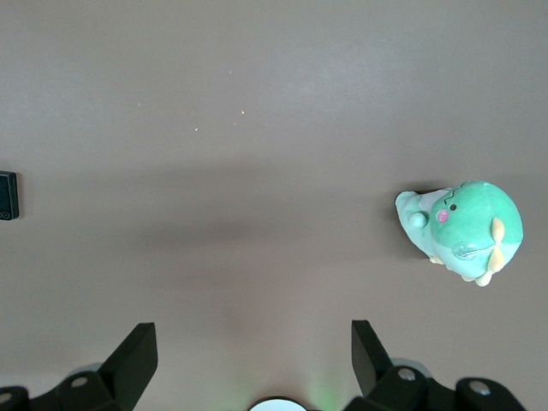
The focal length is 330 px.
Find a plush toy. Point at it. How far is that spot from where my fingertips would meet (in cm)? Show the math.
Where the fingertips would meet: at (254, 327), depth ≈ 16.4 cm
Plush toy: at (467, 227), depth ≈ 39.8 cm
Ahead = object depth − fingertip depth = 39.8 − 16.4 = 23.4 cm
Right of the fingertips ≈ 24.2 cm
Down from the fingertips ≈ -3.5 cm
Total distance = √(ahead² + right² + down²) = √(23.4² + 24.2² + (-3.5)²) = 33.8 cm
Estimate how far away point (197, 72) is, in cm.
51.7
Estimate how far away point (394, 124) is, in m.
0.53
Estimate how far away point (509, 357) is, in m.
0.64
